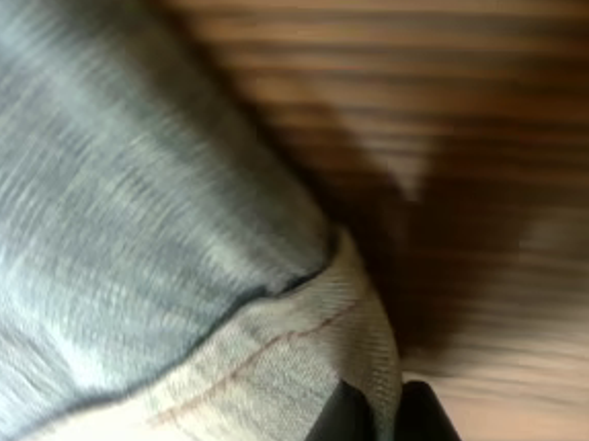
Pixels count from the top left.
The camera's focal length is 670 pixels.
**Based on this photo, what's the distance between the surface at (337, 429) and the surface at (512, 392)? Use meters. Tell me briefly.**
roughly 0.04m

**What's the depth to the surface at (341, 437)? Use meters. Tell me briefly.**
Around 0.07m.

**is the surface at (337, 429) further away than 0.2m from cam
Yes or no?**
No.

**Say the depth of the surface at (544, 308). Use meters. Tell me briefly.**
Around 0.09m.

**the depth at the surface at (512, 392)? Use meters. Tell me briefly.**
About 0.10m from the camera.

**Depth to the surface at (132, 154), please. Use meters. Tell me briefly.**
0.09m or so.

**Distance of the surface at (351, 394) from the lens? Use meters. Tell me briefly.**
That's 0.09m.

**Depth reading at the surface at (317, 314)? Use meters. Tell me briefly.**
It's about 0.09m away.

